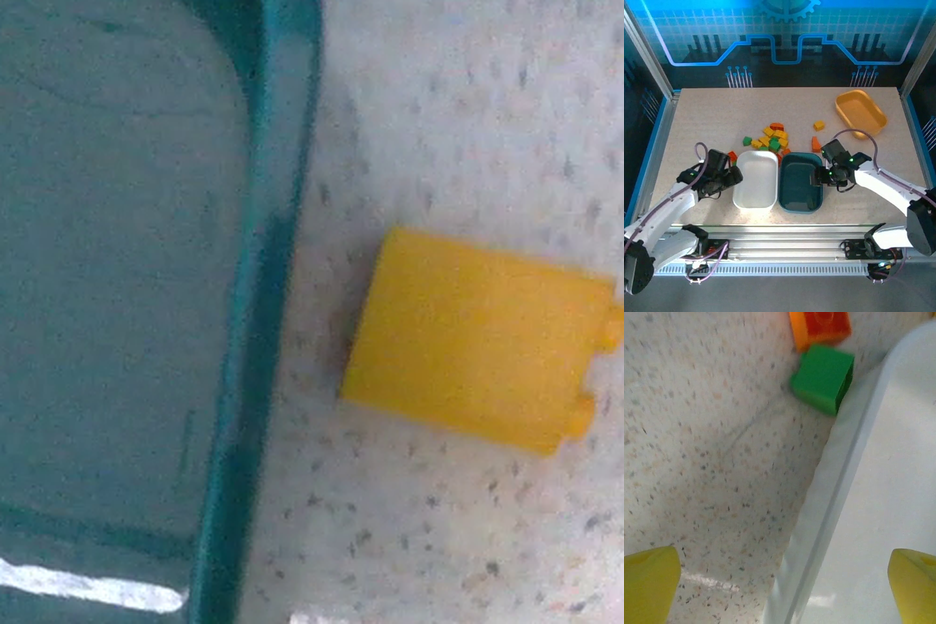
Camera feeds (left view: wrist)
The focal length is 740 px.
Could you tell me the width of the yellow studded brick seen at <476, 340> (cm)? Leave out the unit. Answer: 3.8
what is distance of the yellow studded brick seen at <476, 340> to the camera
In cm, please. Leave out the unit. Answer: 12.5
